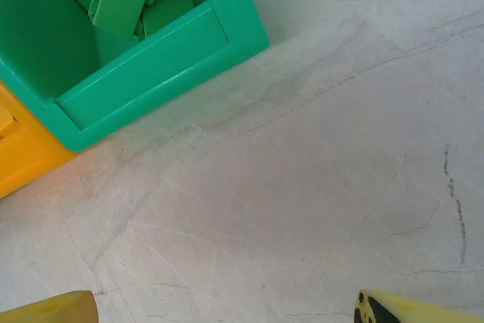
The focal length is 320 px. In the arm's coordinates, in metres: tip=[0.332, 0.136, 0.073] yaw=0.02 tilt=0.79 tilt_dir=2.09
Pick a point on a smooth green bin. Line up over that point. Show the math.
Smooth green bin: pixel (87, 81)
Where the gripper would land: (282, 287)
Offset right in the picture: about -0.078 m
Offset up in the picture: about 0.098 m
Picture right, in the arm's axes = (cos(yaw), sin(yaw)) = (cos(0.02), sin(0.02)) = (1.000, 0.020)
Picture up, in the arm's axes = (-sin(yaw), cos(yaw)) = (-0.020, 1.000)
Move = offset right * picture right + offset up * picture up = -0.078 * (1.000, 0.020) + 0.098 * (-0.020, 1.000) = (-0.080, 0.096) m
Target = tip + move = (0.332, 0.136) + (-0.080, 0.096) = (0.252, 0.232) m
Distance to move = sqrt((-0.080)^2 + 0.096^2) = 0.125 m
Lined up before moving (within 0.02 m)? 0.125 >= 0.02, so no
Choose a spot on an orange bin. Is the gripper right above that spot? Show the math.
Orange bin: pixel (9, 150)
Where the gripper would land: (282, 287)
Offset right in the picture: about -0.142 m
Offset up in the picture: about 0.074 m
Picture right, in the arm's axes = (cos(yaw), sin(yaw)) = (cos(0.02), sin(0.02)) = (1.000, 0.020)
Picture up, in the arm's axes = (-sin(yaw), cos(yaw)) = (-0.020, 1.000)
Move = offset right * picture right + offset up * picture up = -0.142 * (1.000, 0.020) + 0.074 * (-0.020, 1.000) = (-0.143, 0.071) m
Target = tip + move = (0.332, 0.136) + (-0.143, 0.071) = (0.189, 0.207) m
Distance to move = sqrt((-0.143)^2 + 0.071^2) = 0.160 m
Lined up (within 0.02 m)? 0.160 >= 0.02, so no
